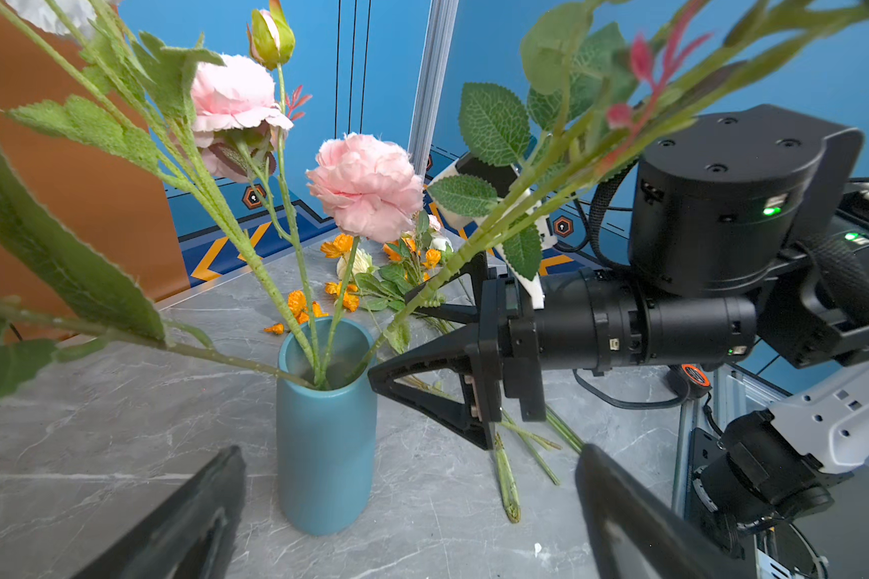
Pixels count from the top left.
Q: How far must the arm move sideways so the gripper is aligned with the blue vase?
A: Looks like 59 millimeters to the left.
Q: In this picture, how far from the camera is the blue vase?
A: About 239 millimeters.
